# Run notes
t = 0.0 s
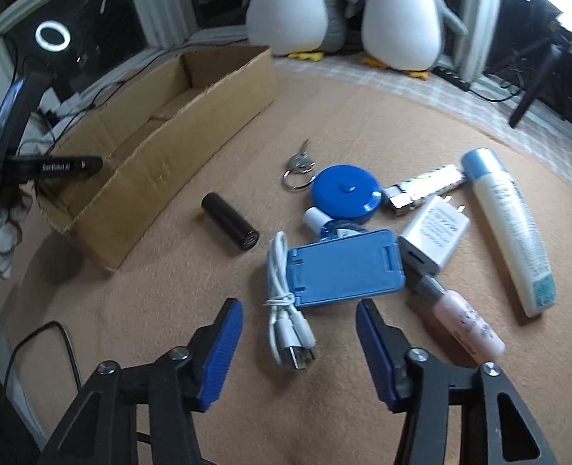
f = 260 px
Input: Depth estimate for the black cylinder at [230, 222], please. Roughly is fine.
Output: 17 cm
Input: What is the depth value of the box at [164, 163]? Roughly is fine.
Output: 18 cm
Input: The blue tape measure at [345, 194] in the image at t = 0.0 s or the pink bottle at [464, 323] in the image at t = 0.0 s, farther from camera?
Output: the blue tape measure
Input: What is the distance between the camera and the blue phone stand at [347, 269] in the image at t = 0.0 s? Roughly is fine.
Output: 14 cm
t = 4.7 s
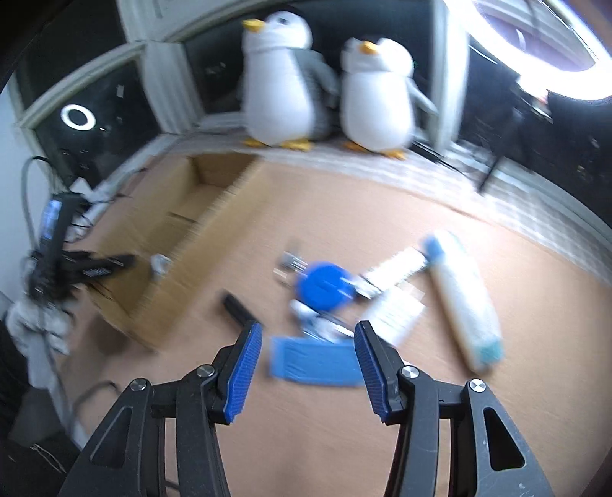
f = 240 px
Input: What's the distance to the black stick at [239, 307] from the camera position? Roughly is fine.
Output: 22 cm
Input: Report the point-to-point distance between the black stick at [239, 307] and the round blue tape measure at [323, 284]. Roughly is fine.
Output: 8 cm
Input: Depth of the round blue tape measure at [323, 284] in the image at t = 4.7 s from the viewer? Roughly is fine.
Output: 22 cm
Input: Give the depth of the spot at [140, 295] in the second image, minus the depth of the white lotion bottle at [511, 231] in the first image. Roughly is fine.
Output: 12 cm
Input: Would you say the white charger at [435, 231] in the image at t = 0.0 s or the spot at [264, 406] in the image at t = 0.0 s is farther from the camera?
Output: the white charger at [435, 231] in the image at t = 0.0 s
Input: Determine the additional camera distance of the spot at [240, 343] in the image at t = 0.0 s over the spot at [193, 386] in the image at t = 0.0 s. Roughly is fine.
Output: 8 cm
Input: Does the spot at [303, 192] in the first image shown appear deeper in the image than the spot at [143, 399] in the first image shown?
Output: yes
